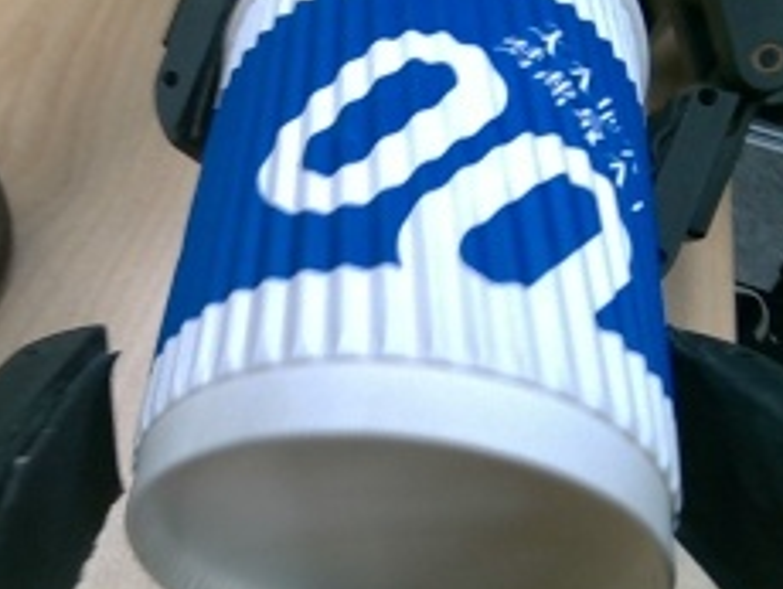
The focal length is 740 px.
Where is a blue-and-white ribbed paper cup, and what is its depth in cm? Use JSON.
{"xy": [406, 491], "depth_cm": 6.2}
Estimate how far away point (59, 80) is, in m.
0.27
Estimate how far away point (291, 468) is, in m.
0.06
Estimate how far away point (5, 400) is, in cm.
7.5
